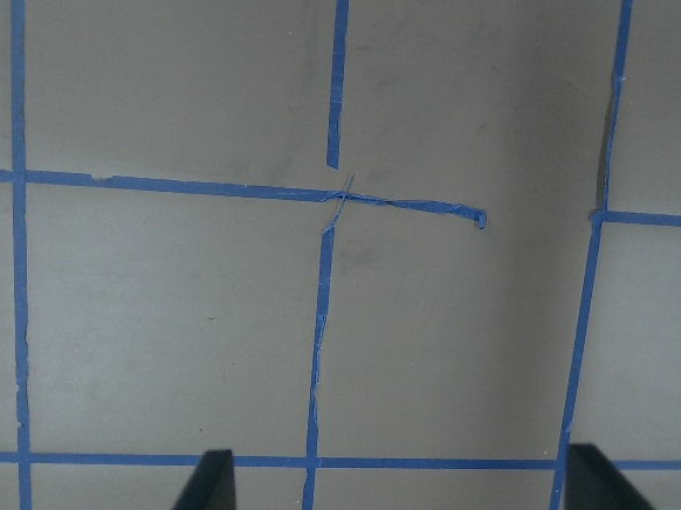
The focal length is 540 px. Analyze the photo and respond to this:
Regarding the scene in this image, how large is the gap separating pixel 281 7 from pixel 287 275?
0.212 m

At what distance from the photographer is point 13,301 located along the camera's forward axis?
444mm

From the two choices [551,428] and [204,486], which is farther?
[551,428]

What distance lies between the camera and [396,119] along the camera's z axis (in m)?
0.446

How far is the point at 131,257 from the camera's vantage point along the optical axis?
0.446m

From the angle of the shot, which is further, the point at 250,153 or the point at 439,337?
the point at 439,337

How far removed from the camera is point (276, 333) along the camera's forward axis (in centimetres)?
46.5

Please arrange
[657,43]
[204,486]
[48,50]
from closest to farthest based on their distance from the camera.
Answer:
[204,486] → [48,50] → [657,43]

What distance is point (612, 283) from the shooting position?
48.2 centimetres

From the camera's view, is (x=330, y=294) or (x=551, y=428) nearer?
(x=330, y=294)

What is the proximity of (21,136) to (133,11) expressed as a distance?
0.129 meters

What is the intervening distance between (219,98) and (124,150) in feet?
0.278

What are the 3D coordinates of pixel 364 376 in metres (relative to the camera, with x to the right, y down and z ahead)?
(0.021, 0.107, 0.477)

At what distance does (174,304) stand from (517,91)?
335 millimetres

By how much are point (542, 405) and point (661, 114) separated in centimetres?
27.8

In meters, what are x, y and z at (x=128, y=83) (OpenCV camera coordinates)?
(-0.164, -0.133, 0.426)

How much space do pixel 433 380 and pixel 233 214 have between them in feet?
0.744

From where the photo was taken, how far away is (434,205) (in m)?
0.459

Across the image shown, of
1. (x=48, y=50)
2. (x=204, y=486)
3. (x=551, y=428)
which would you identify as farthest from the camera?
(x=551, y=428)

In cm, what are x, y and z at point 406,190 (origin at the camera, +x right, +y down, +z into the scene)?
(5.5, -5.4, 45.5)

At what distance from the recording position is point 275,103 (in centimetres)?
43.7

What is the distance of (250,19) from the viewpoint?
426mm

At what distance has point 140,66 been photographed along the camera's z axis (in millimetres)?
425
